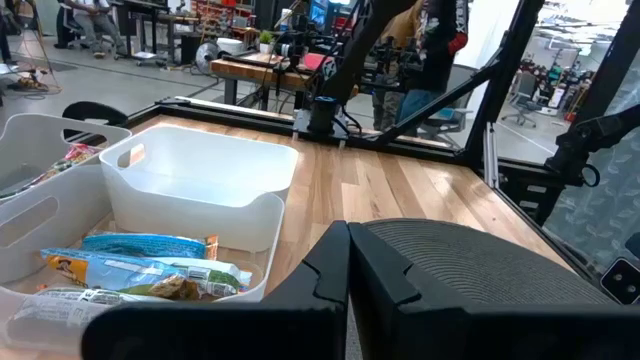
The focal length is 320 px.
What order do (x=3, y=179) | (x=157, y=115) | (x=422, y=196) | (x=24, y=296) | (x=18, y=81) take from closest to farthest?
1. (x=24, y=296)
2. (x=3, y=179)
3. (x=422, y=196)
4. (x=157, y=115)
5. (x=18, y=81)

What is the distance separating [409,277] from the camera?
2.62 inches

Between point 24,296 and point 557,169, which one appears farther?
point 557,169

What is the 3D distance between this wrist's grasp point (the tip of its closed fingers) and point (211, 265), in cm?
21.0

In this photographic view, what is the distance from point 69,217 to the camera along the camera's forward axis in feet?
0.984

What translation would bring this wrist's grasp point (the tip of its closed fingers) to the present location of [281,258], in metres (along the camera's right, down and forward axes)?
(-0.056, 0.064, 0.247)

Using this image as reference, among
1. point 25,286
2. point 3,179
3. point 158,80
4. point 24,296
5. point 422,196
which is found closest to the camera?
point 24,296

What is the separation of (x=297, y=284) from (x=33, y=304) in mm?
250

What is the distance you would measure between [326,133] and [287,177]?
1.214 ft

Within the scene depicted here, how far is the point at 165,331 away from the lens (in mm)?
33

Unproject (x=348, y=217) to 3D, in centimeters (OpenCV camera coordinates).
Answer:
(3.7, 4.9, 46.5)

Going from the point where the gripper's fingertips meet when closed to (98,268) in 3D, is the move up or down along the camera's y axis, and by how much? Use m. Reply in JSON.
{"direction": "down", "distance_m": 0.049}

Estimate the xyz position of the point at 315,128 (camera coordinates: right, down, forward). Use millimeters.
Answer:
(-17, -125, 744)

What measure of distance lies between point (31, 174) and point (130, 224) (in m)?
0.188

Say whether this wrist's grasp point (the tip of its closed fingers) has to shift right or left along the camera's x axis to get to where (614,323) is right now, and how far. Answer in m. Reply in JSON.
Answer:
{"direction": "right", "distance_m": 0.022}

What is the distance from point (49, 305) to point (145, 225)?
126 mm

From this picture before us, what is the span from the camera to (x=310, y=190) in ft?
1.708

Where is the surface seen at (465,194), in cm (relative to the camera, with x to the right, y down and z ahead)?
(27.8, 2.2, 62.8)

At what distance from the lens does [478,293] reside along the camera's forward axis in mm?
356

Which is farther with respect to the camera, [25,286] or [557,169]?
[557,169]

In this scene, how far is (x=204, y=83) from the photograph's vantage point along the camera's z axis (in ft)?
12.757

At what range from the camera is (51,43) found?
4.122 meters

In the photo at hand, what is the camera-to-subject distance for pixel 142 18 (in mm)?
4066

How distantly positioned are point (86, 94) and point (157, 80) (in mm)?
971

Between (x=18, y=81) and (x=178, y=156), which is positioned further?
(x=18, y=81)

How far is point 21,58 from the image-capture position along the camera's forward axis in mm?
3177

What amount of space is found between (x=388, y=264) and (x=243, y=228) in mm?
279
